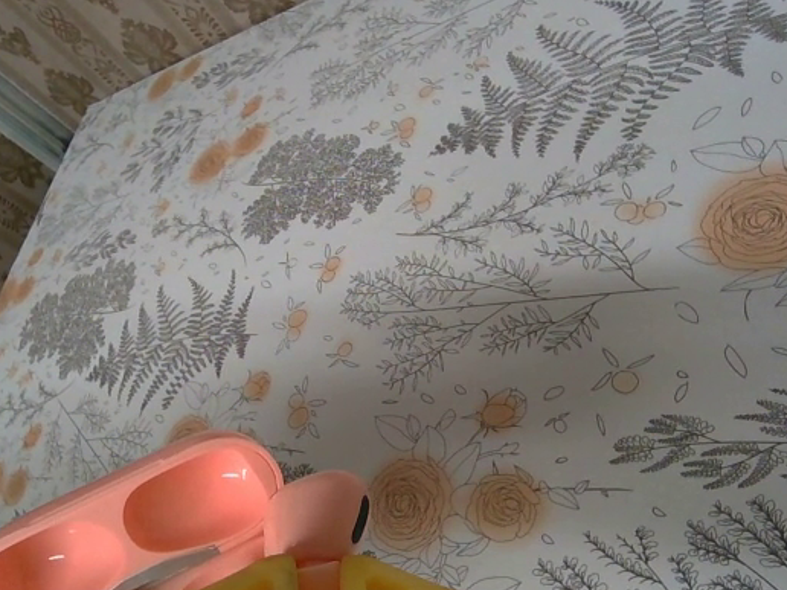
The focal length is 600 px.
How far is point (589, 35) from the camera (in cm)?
30.1
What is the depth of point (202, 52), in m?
0.57
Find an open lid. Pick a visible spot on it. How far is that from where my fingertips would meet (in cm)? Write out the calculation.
Where the fingertips would meet: at (318, 586), depth ≈ 9.3 cm
Open lid: at (124, 535), depth ≈ 10.6 cm
Ahead = object depth - fingertip depth = 10.6 - 9.3 = 1.3 cm
Right of the fingertips ≈ -3.4 cm
Down from the fingertips ≈ -0.4 cm
Distance = √(ahead² + right² + down²) = √(1.3² + (-3.4)² + (-0.4)²) = 3.7 cm
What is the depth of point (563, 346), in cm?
24.1
